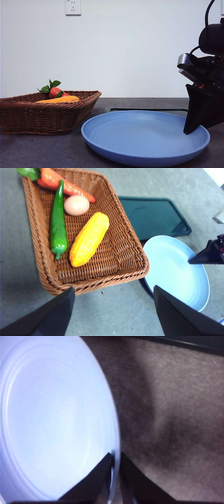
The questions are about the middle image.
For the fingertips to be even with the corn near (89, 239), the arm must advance 185 mm.
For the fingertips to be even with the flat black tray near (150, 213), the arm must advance 423 mm.
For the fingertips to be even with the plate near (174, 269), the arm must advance 280 mm.
